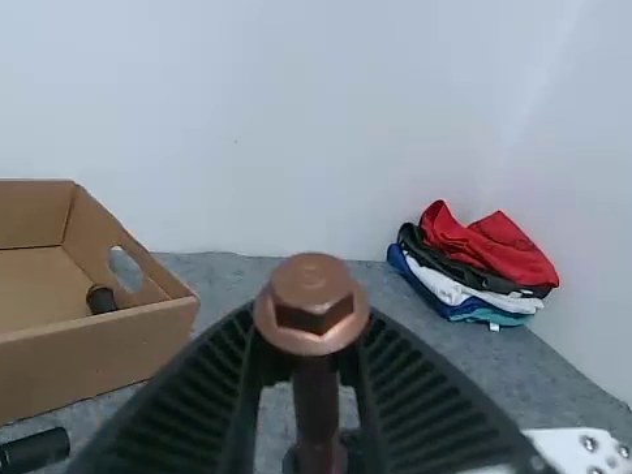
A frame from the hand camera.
Tell me by how much point column 434, row 123 is farther from the camera than point column 558, row 419. (in cm) Round it. Use a full sentence.
Taking point column 558, row 419 as the reference, point column 434, row 123 is farther away by 12cm.
Estimate, in the real 3D scene, the distance from point column 343, row 253 to point column 503, row 188. (in cm) Round it. Use a full sentence.
The Euclidean distance from point column 343, row 253 to point column 503, row 188 measures 25cm.
Quick one: depth of point column 494, row 106? (in cm) Round it. Use a full sentence.
Point column 494, row 106 lies at roughly 76cm from the camera.
Is point column 72, row 294 more remote from the camera than point column 343, row 253? Reply YES or NO.
NO
